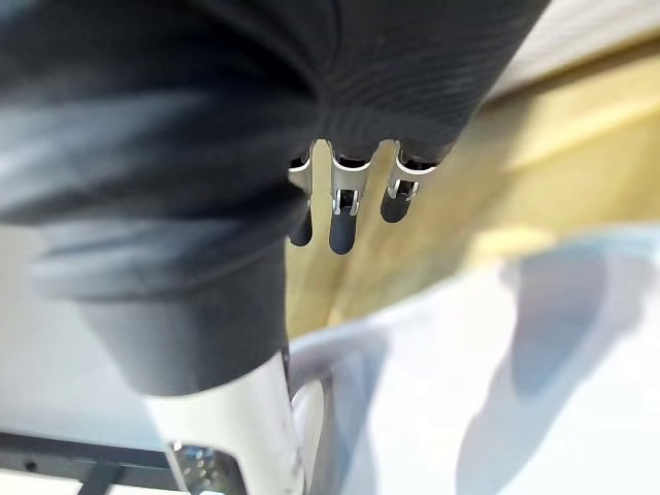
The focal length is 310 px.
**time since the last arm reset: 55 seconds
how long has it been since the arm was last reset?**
55 seconds

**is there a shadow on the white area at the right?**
yes, there's a dark shadow on it.

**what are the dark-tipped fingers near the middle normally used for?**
gripping and picking things up

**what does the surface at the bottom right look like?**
white and brightly lit, with shadows

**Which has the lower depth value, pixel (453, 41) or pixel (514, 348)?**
Pixel (453, 41).

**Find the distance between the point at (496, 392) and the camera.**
Roughly 142 millimetres.

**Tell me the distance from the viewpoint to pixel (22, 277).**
Roughly 242 millimetres.

